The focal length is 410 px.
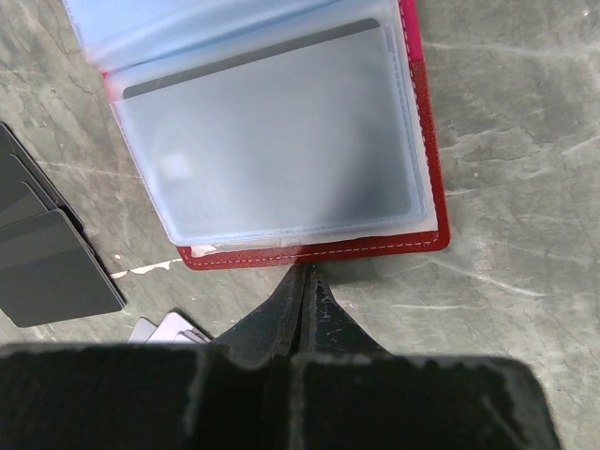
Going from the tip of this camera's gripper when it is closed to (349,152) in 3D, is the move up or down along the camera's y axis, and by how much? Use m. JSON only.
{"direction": "up", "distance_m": 0.039}

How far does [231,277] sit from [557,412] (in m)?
0.14

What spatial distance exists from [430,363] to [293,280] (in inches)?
3.70

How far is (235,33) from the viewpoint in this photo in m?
0.11

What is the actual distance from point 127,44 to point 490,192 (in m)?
0.12

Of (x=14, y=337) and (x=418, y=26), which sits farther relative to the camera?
(x=14, y=337)

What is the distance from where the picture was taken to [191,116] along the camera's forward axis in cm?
12.7

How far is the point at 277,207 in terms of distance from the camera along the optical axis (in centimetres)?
13.1

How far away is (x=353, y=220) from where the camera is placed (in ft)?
0.41

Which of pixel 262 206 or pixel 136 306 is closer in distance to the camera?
pixel 262 206

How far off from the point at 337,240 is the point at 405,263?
25 mm

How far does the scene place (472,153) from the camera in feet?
0.38

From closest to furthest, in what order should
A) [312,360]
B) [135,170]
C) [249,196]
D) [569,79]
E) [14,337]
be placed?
[312,360], [569,79], [249,196], [135,170], [14,337]

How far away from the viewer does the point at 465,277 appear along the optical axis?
13.2cm

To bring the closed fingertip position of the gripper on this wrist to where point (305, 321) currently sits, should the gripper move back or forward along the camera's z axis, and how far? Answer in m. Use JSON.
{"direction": "back", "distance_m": 0.056}

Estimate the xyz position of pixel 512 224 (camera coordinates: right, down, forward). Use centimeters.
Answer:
(6.5, 0.0, 11.9)

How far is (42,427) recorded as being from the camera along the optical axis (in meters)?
0.03

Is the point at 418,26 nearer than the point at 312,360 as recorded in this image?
No

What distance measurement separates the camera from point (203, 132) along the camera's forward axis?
128mm

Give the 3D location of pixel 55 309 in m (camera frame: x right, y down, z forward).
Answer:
(-0.125, 0.044, 0.214)

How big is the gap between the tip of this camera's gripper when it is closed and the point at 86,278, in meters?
0.11

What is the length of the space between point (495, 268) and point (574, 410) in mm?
66

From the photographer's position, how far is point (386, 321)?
151 millimetres

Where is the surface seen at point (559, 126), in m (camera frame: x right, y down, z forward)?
(0.069, -0.026, 0.103)

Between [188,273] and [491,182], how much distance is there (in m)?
0.12

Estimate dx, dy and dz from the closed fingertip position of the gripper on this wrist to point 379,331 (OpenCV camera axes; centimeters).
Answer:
(2.7, 2.3, 0.5)

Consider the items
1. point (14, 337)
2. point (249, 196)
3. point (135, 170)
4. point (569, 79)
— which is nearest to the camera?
point (569, 79)
